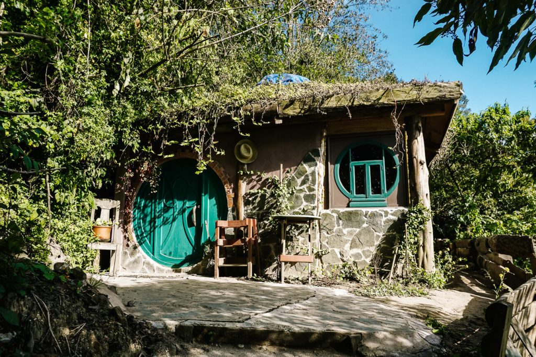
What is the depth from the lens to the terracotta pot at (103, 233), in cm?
678.1
